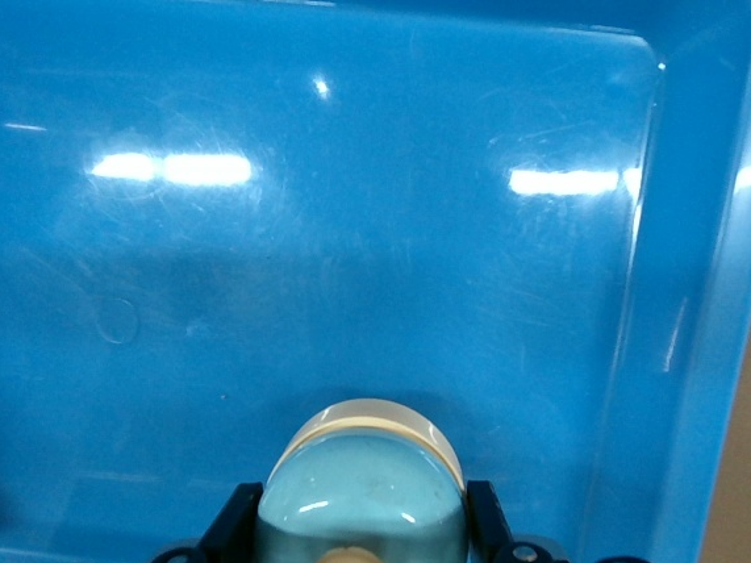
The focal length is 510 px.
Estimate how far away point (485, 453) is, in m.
0.176
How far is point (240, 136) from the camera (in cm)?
16.6
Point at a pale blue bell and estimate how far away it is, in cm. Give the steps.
Pixel: (363, 508)
Endpoints: (258, 514), (466, 514)
Size in the image = 466 − 258 = 208 px
True size ≈ 5.5 cm
Depth = focal length × true size ÷ size in the image = 510 × 5.5 ÷ 208 = 13.5 cm
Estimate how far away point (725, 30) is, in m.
0.132
